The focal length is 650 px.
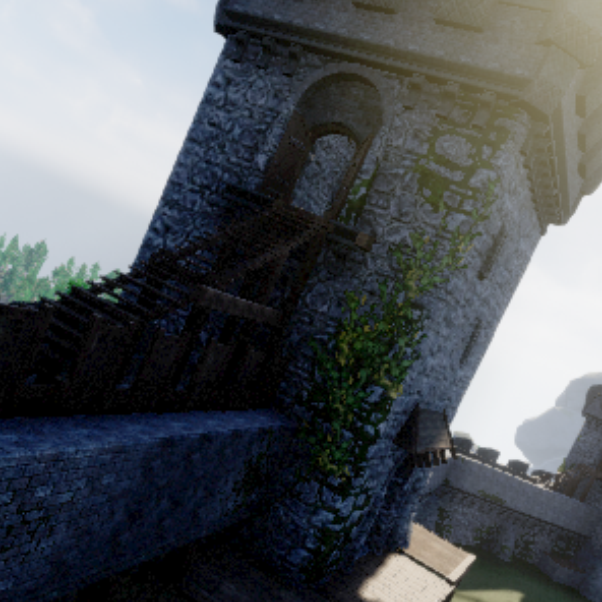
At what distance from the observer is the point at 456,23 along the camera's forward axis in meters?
17.7

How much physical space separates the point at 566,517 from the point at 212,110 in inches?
1975

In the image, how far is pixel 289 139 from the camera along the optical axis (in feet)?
64.9

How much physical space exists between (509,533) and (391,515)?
3640 cm

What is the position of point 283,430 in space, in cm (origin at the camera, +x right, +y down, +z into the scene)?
(-48, 348, 1705)

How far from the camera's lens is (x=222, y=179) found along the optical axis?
20.5m

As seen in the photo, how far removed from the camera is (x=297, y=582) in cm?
1725

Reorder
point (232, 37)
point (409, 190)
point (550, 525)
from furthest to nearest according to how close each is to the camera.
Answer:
point (550, 525) > point (232, 37) > point (409, 190)

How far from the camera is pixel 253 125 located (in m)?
20.4

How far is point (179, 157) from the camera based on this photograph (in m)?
21.4

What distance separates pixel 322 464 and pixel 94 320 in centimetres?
959

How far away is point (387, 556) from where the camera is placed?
23.3 metres

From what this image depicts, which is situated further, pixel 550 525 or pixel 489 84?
pixel 550 525

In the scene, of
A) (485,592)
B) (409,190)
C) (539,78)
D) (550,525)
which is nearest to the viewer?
(539,78)

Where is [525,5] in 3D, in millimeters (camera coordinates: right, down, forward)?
(5503, -7208, 17148)

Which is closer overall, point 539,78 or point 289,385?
point 539,78

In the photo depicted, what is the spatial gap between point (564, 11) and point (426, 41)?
3.39 meters

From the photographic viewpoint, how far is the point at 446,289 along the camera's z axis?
1747cm

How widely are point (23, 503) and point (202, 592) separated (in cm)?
757

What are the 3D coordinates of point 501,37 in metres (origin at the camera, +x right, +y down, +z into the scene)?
(4.99, -6.52, 17.34)

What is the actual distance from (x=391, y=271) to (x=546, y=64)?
612 cm

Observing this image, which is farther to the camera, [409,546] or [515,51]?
[409,546]

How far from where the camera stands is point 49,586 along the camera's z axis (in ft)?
31.6
